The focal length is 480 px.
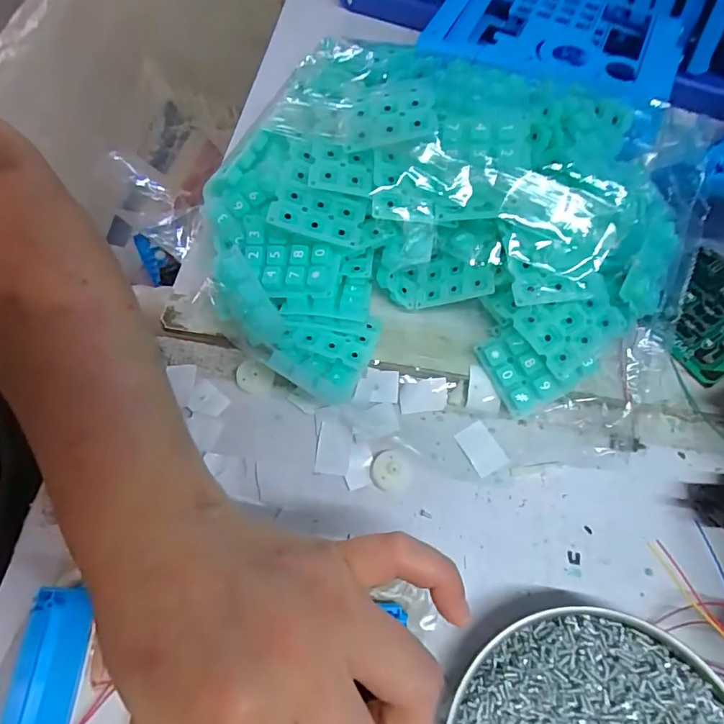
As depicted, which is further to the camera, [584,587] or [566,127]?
[566,127]

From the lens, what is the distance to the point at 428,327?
1.039 feet

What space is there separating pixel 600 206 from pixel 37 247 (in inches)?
10.75

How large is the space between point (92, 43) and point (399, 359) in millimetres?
1231

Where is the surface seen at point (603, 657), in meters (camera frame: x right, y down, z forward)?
(0.110, 0.135, 0.220)

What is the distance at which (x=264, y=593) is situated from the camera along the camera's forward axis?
0.527 ft

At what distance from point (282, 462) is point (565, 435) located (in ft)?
0.561

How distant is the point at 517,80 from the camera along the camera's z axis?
0.285 m

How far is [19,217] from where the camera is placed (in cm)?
23.0

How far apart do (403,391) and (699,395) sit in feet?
0.585

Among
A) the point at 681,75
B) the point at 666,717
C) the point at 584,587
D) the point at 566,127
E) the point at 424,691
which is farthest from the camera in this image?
the point at 681,75

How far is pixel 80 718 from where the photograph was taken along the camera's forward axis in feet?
0.676

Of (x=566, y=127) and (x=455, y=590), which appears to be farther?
(x=566, y=127)

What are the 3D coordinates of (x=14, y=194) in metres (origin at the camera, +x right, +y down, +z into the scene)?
(-0.166, -0.080, 0.231)

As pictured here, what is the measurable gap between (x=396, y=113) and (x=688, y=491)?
0.269m

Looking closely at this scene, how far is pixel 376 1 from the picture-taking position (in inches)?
16.89

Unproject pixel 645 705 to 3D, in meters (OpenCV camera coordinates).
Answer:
(0.124, 0.150, 0.211)

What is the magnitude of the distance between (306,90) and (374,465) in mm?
225

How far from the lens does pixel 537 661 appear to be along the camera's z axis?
22.4 centimetres

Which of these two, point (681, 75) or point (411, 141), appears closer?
point (411, 141)

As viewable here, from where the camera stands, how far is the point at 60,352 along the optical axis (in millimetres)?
211

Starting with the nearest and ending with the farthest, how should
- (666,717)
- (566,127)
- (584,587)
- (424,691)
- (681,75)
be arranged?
(424,691)
(666,717)
(584,587)
(566,127)
(681,75)

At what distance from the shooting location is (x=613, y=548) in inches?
10.53
